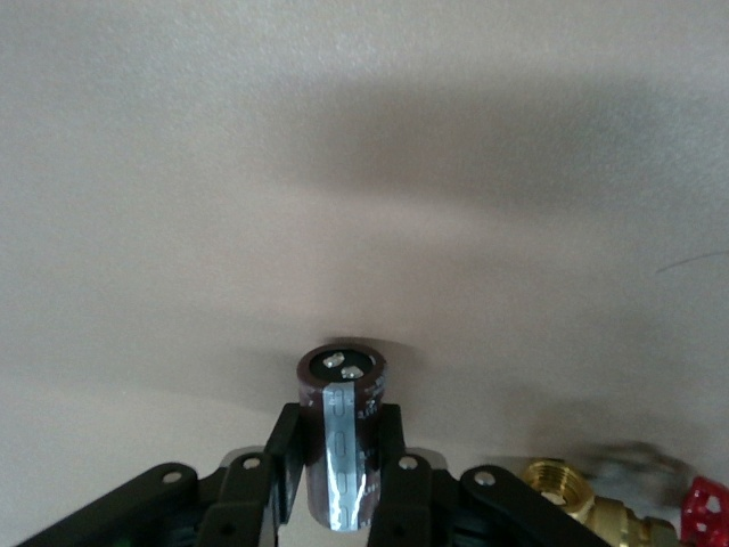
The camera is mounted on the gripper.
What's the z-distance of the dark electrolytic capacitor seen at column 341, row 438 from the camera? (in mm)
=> The camera is separated from the dark electrolytic capacitor seen at column 341, row 438 by 142 millimetres.
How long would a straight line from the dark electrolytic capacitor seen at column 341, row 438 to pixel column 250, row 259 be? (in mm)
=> The direct distance between the dark electrolytic capacitor seen at column 341, row 438 and pixel column 250, row 259 works out to 69 millimetres.
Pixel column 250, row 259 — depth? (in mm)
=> Pixel column 250, row 259 sits 159 millimetres from the camera.
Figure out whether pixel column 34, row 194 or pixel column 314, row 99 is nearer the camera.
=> When pixel column 314, row 99 and pixel column 34, row 194 are compared by distance to the camera, the closer is pixel column 314, row 99.
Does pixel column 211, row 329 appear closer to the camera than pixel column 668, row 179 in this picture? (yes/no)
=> no
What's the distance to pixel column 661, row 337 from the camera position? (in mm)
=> From the viewpoint of this photo, pixel column 661, row 337 is 152 millimetres away.
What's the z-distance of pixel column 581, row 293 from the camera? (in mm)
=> The depth of pixel column 581, row 293 is 150 millimetres.
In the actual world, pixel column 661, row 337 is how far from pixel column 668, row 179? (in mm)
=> Measured point to point, pixel column 661, row 337 and pixel column 668, row 179 are 55 millimetres apart.
